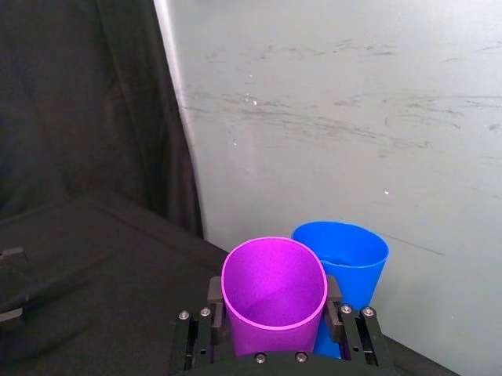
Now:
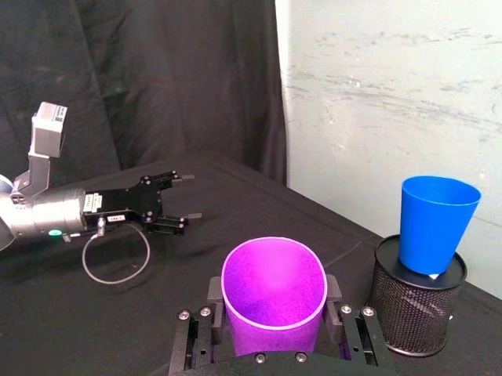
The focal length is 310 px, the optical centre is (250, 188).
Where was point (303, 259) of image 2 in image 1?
moved
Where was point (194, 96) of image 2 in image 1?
[68, 127]
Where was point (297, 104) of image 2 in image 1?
[199, 126]
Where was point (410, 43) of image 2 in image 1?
[299, 57]
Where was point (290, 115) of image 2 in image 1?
[193, 138]
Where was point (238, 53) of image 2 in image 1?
[120, 74]
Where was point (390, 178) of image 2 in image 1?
[301, 201]
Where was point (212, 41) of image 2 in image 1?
[83, 61]
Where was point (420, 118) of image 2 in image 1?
[320, 136]
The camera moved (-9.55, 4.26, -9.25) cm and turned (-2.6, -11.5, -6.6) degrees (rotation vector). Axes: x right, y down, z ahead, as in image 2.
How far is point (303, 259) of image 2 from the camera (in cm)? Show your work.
Match in image 1: it moved, so can't triangulate
Depth by eye ≈ 16.3 cm
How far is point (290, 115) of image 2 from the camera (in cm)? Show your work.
Match in image 1: (193, 138)
Lens distortion: small
With the camera's turn undone = (193, 138) rotated by (2.6, 11.5, 6.6) degrees = (262, 122)
Shift in x = 262 − 290 = -28 px
Pixels from centre = 262 − 250 = 12 px
Depth = (focal length × move right − pixels from centre × move ahead) ÷ shift = (310 × (-9.55) − 12 × (-9.25)) ÷ (-28) = (-2960.5 − (-111)) ÷ (-28) = -2849.5 ÷ (-28) = 101.8 cm
